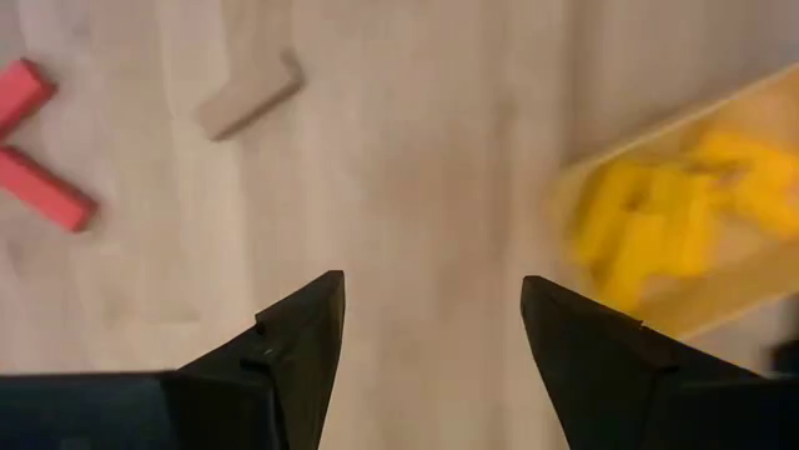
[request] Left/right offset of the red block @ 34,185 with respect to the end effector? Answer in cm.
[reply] 27.2 cm left
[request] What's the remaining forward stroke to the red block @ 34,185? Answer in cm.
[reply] Around 17.9 cm
